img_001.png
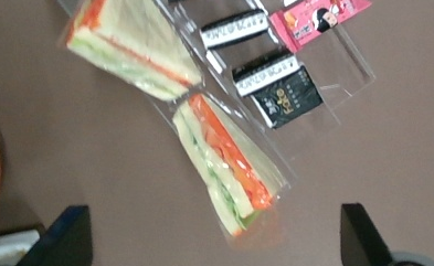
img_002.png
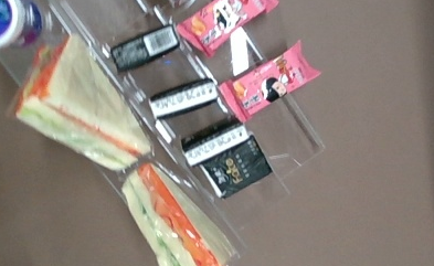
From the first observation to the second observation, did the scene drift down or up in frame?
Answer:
Down
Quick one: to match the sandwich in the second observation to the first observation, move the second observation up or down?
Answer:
Up
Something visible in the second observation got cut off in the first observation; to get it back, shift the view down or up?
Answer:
Up
